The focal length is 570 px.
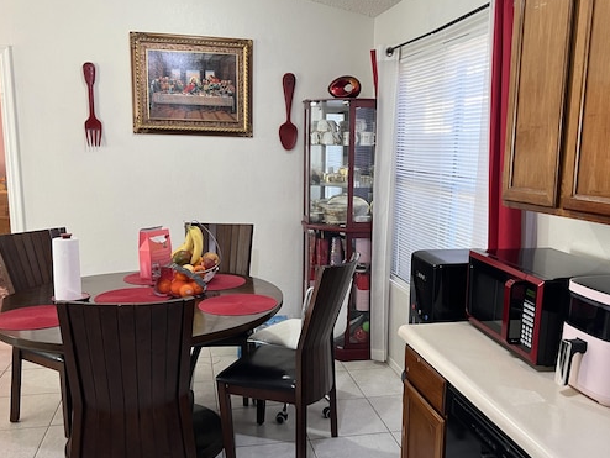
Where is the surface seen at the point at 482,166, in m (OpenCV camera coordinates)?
(0.79, -0.28, 2.50)

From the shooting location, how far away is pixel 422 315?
2.24 meters

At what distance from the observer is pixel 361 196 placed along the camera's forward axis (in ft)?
12.6

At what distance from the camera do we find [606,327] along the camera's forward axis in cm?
135

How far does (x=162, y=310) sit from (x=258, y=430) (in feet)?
4.46

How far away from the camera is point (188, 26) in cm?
403

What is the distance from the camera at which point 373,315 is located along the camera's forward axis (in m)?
3.84

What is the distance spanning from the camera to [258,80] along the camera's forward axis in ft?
13.6

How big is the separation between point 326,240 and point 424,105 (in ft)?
3.72

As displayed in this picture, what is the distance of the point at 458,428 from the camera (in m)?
1.60

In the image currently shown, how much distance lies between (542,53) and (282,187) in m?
2.71

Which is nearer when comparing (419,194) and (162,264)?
(162,264)

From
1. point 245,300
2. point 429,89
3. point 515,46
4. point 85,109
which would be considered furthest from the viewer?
point 85,109

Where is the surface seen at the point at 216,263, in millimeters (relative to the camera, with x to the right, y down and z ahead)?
(-450, 178, 2923)

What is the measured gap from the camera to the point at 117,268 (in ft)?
13.7

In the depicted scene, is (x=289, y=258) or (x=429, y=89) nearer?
(x=429, y=89)

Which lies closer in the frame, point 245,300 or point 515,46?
point 515,46

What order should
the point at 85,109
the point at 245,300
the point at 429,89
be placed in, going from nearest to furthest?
the point at 245,300 → the point at 429,89 → the point at 85,109

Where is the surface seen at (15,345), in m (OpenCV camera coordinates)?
(-1.06, 0.43, 2.11)

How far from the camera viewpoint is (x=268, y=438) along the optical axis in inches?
112

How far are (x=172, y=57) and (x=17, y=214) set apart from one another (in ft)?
4.98

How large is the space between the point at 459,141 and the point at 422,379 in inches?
60.2

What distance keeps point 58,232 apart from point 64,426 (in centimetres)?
109
